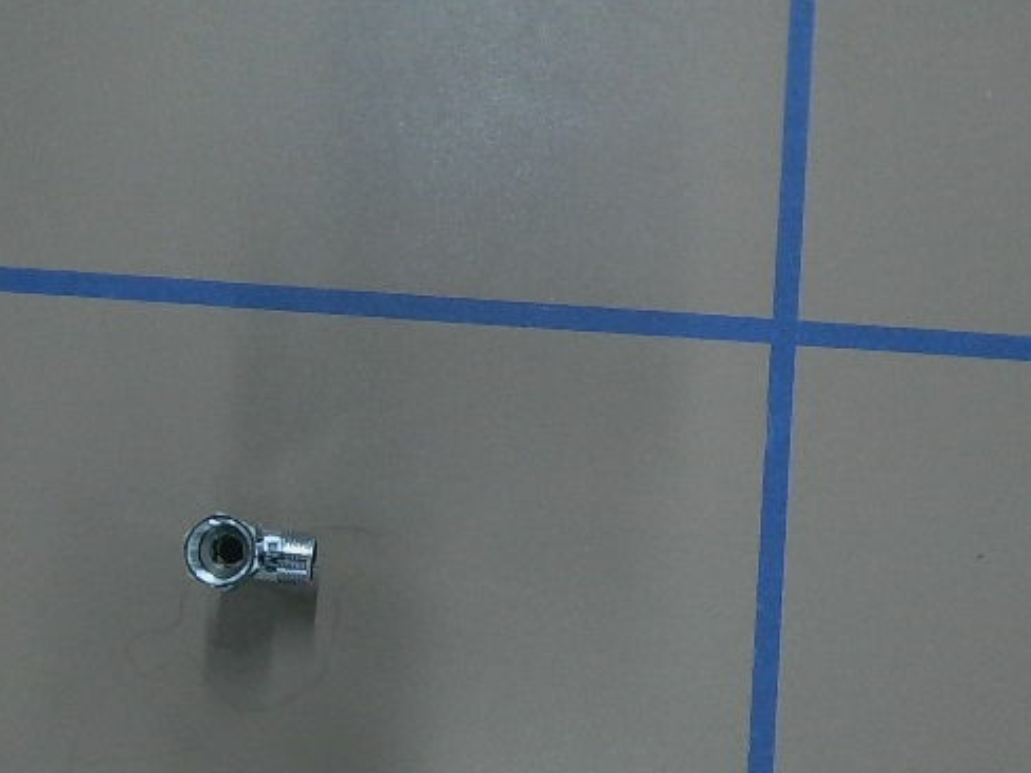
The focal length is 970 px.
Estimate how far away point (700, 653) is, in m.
0.38
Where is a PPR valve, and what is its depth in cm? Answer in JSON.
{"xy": [227, 552], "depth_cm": 34.1}
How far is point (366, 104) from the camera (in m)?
0.39
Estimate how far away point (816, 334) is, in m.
0.39
